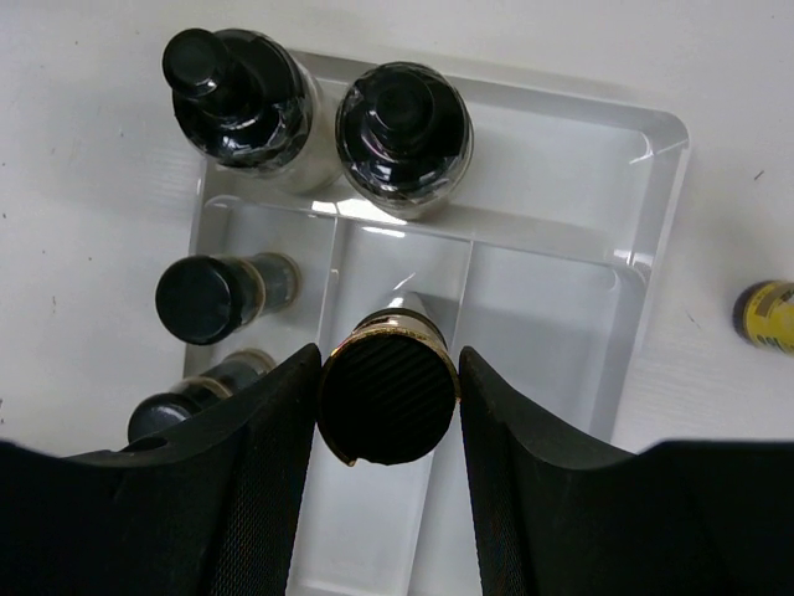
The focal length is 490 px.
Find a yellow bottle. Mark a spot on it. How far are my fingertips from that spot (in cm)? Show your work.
Where the fingertips would meet: at (388, 357), depth ≈ 14.9 cm
Yellow bottle: at (763, 318), depth ≈ 28.0 cm
Forward = object depth − fingertip depth = 28.0 − 14.9 = 13.1 cm
Right of the fingertips ≈ 21.2 cm
Down from the fingertips ≈ -0.5 cm
Distance = √(forward² + right² + down²) = √(13.1² + 21.2² + (-0.5)²) = 24.9 cm
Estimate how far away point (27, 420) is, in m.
0.347
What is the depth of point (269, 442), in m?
0.094
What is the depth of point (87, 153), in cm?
32.4
